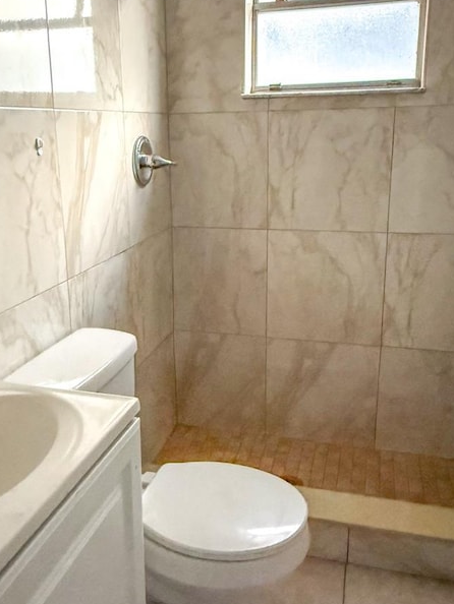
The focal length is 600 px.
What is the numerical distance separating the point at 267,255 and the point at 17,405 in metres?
1.49

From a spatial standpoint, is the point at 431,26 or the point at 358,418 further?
the point at 358,418

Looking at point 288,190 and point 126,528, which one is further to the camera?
point 288,190

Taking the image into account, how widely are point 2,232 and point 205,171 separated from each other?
47.3 inches

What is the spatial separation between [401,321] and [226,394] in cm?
80

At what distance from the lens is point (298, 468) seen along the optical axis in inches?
93.0

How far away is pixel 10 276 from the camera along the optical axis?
137cm

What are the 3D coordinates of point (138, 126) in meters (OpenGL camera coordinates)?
(-0.31, 0.62, -2.08)

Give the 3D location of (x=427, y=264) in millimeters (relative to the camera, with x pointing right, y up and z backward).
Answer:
(746, 140, -2298)

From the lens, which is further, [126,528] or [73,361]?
[73,361]

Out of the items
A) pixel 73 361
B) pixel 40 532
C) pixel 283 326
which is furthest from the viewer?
pixel 283 326

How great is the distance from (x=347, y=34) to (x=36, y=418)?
1.88 meters

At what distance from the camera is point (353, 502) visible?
2.09 metres

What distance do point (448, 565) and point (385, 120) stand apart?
4.96ft

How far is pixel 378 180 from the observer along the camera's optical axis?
2.26m

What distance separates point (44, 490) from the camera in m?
0.84

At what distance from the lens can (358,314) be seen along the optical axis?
7.92 ft

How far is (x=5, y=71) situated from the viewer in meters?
1.30

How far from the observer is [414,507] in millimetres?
2083

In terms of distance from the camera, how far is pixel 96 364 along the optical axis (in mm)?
1428

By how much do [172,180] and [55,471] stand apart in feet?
5.64

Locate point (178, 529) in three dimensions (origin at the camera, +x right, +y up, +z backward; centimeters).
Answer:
(-12, -55, -146)

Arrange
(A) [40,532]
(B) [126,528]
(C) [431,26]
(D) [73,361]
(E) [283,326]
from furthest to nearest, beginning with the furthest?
(E) [283,326] → (C) [431,26] → (D) [73,361] → (B) [126,528] → (A) [40,532]
